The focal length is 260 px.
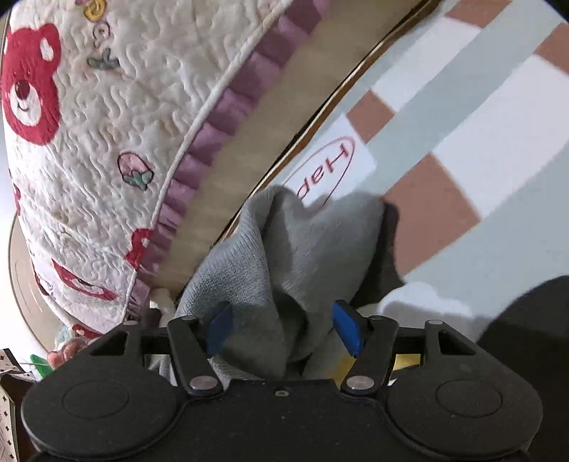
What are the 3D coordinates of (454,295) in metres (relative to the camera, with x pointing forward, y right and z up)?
(0.120, 0.095, -0.028)

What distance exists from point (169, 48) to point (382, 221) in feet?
0.988

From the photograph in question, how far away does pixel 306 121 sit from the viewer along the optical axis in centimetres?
33.1

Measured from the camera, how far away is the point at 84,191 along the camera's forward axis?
375mm

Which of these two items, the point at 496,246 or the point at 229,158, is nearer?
the point at 496,246

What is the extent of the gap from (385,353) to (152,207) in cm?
45.1

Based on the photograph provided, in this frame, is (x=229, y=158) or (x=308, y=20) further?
(x=229, y=158)

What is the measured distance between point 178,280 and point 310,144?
49.4cm

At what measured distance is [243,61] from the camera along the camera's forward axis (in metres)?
0.251

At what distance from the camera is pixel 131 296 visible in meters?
0.612

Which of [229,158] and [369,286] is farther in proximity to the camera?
[229,158]

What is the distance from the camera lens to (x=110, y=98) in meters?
0.260

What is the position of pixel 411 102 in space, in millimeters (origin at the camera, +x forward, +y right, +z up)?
(185, 113, 124)

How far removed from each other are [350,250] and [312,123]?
228 millimetres

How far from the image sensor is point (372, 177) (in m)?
0.206

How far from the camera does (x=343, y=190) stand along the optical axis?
0.235 metres

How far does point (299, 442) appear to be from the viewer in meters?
0.039

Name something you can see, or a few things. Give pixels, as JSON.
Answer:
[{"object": "sweater", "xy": [284, 263]}]
